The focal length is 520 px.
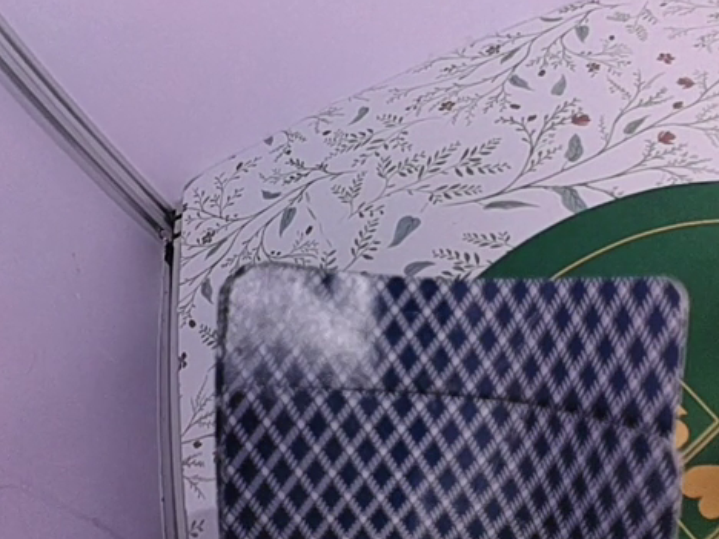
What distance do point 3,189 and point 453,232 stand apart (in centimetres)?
37.4

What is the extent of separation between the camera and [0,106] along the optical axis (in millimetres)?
390

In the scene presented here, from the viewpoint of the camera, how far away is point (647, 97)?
377 mm

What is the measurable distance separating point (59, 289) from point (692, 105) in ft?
1.820

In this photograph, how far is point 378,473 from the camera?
5.8cm

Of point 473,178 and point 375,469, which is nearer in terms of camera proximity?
point 375,469

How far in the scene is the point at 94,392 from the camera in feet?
1.292

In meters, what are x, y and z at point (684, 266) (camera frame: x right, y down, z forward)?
(0.206, -0.002, 0.288)

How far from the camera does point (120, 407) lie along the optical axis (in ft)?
1.364

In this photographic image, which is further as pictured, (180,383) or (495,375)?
(180,383)

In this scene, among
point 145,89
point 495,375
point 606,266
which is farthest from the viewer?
point 145,89

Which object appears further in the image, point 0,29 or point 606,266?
point 0,29

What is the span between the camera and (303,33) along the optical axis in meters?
0.473

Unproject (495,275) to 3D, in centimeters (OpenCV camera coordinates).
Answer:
(9.2, 0.4, 34.7)

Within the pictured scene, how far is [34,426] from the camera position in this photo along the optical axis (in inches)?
12.57

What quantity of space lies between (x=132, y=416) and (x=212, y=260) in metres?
0.161

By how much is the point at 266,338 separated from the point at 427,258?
0.321m

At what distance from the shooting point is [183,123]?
518 millimetres

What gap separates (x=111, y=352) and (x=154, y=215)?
0.191 m

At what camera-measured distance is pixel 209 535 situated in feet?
1.058

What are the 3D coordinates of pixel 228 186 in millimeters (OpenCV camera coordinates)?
(-138, -86, 534)

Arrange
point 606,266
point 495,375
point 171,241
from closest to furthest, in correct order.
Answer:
point 495,375 < point 606,266 < point 171,241
